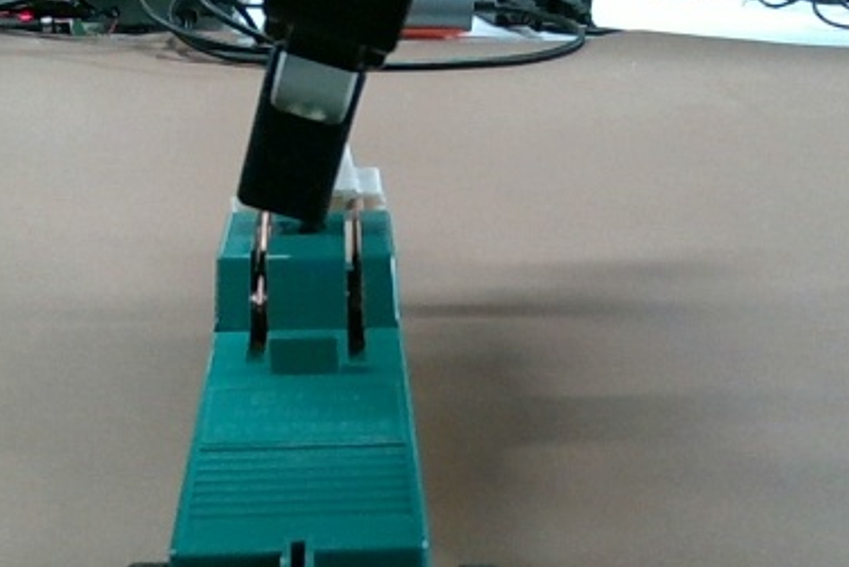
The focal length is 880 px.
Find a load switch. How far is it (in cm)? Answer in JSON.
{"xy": [303, 475], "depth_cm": 15.9}
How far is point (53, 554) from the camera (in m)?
0.18
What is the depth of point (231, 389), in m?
0.18
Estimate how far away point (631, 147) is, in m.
0.42
